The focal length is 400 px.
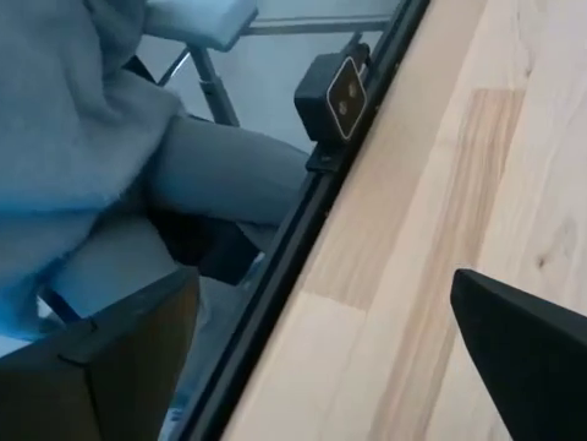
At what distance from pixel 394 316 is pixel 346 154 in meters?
0.121

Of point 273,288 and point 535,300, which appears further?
point 273,288

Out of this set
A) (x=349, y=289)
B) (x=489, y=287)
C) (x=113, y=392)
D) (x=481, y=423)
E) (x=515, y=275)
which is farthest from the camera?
(x=349, y=289)

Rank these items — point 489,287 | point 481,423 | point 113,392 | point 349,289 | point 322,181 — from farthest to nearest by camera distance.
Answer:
point 322,181 > point 349,289 > point 481,423 > point 489,287 > point 113,392

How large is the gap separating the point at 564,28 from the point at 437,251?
0.202m

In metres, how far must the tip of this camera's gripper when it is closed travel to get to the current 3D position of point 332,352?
0.123

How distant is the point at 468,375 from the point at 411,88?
0.692 ft

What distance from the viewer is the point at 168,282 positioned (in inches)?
3.66

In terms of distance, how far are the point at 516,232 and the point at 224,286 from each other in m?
0.388

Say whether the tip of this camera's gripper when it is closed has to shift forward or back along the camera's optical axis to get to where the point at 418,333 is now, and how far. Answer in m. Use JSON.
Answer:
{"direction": "forward", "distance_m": 0.098}

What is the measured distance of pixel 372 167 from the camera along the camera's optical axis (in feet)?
0.913

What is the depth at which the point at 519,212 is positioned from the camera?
0.735ft

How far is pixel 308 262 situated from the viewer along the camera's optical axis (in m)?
0.256

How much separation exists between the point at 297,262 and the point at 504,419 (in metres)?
0.178

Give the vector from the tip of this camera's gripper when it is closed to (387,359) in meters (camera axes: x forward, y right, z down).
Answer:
(0.097, 0.038, 0.054)

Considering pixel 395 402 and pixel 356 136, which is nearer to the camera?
pixel 395 402

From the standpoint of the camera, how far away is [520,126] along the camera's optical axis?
25.4cm

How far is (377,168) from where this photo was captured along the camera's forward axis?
0.906 ft

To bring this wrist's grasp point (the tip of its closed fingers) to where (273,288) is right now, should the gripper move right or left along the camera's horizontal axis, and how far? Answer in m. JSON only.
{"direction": "left", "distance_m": 0.023}

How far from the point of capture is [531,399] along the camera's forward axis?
0.077m

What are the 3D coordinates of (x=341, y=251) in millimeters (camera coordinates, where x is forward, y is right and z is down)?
(250, 30, 20)

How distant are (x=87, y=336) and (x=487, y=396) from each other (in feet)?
0.593

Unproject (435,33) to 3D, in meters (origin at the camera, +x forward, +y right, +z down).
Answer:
(0.330, 0.120, -0.157)

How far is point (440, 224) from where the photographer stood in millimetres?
236

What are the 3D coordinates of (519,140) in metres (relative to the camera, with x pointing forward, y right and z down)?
(0.249, 0.142, -0.051)

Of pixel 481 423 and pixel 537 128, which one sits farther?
pixel 537 128

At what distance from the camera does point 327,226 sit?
266mm
